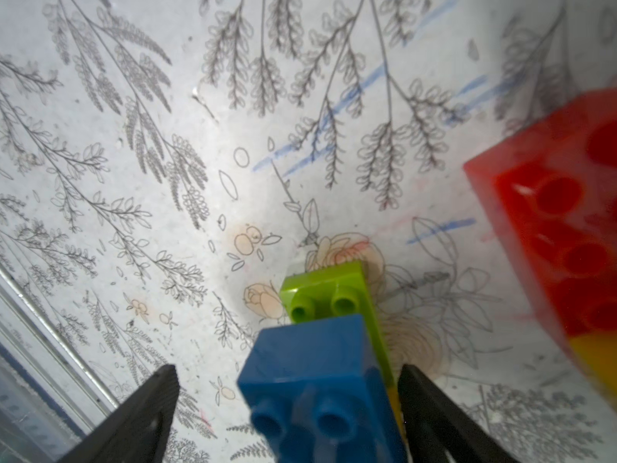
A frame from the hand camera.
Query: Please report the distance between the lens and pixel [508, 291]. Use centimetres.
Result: About 9.3 centimetres
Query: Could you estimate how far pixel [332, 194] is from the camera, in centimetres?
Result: About 9.0 centimetres
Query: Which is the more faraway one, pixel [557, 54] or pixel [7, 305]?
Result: Pixel [7, 305]
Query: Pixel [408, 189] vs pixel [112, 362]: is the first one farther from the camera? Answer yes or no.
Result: No
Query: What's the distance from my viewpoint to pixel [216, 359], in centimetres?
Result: About 13.1 centimetres
